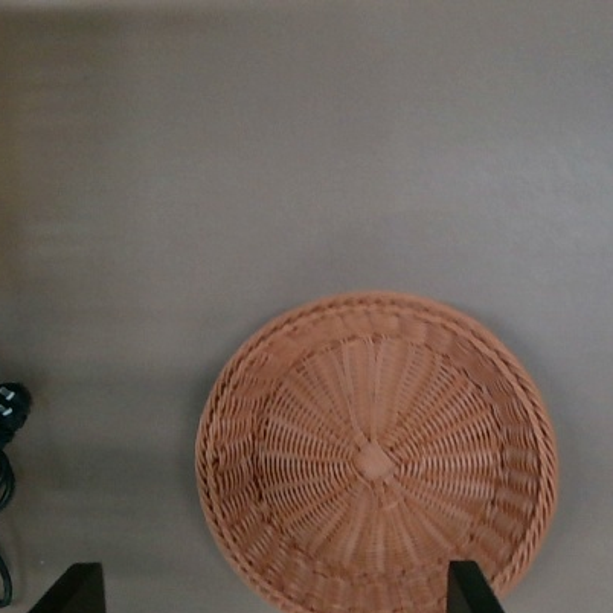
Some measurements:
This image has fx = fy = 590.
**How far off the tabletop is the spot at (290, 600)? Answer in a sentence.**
It's 0.052 meters up.

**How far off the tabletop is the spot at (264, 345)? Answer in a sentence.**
Its height is 0.049 meters.

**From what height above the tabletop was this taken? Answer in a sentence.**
The camera is at 0.511 meters.

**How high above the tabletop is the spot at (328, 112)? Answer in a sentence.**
It's 0.000 meters up.

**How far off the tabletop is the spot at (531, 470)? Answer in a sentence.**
Its height is 0.044 meters.

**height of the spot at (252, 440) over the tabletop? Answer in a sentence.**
It's 0.016 meters up.

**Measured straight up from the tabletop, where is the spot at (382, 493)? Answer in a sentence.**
Its height is 0.015 meters.

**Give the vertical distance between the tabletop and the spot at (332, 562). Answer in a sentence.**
It's 0.016 meters up.

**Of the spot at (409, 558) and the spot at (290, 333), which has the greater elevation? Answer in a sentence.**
It's the spot at (290, 333).

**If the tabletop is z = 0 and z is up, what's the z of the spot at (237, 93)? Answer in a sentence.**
It's 0.000 meters up.

